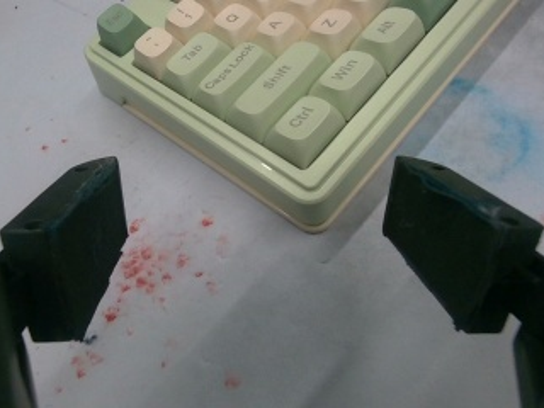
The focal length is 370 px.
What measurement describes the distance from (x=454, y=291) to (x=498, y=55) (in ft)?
0.37

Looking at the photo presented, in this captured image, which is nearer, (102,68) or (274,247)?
(274,247)

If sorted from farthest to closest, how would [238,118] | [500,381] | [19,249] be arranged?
[238,118]
[500,381]
[19,249]

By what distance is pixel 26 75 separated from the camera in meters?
0.22

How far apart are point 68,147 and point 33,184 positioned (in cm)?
2.6

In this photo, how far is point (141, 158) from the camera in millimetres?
167

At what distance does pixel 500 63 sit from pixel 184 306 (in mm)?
151

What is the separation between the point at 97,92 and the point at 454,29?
17.2cm

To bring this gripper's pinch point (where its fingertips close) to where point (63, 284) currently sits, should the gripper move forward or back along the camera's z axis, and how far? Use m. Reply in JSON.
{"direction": "back", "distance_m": 0.038}

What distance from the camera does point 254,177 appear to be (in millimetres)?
129

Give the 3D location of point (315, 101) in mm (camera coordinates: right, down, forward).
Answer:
(14, -34, 123)

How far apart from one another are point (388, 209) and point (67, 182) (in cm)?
8.4

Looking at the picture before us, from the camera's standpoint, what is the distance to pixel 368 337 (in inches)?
4.49

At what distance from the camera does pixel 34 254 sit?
66mm

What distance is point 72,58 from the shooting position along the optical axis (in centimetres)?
21.8

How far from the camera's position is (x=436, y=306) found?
115 mm

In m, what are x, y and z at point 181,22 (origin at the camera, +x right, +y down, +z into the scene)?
(-0.038, -0.076, 0.150)

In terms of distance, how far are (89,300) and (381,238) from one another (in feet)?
0.30

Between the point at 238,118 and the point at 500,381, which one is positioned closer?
the point at 500,381

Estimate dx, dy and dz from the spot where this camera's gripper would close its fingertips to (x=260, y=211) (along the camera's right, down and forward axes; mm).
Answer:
(1, 7, 34)

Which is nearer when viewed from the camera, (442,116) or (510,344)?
(510,344)

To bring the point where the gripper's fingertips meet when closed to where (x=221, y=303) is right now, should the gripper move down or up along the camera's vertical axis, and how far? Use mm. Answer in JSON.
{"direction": "down", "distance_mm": 39}

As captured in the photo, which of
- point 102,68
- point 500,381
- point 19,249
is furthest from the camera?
point 102,68

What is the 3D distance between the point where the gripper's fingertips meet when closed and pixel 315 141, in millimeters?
27

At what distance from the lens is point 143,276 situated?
0.453 feet

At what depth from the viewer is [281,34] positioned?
5.51 inches

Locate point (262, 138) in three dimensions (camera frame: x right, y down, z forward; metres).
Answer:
(-0.004, -0.022, 0.127)
